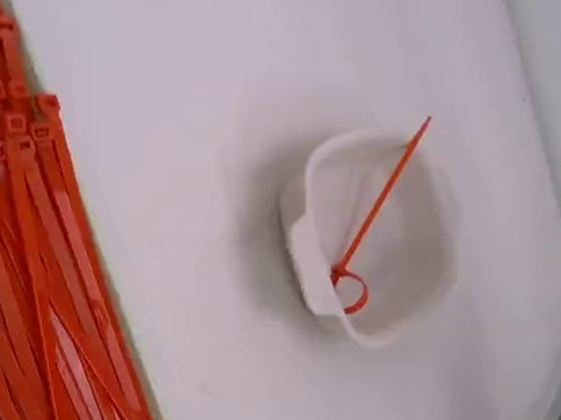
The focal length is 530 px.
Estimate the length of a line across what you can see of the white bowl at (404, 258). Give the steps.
Actual size ≈ 14.7 cm
Edges: (343, 134), (403, 331)
Size in the image = √((403 − 343)² + (331 − 134)²) = 206 px
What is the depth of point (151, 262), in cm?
28.1
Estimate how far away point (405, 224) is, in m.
0.463
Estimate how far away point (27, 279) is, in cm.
22.1
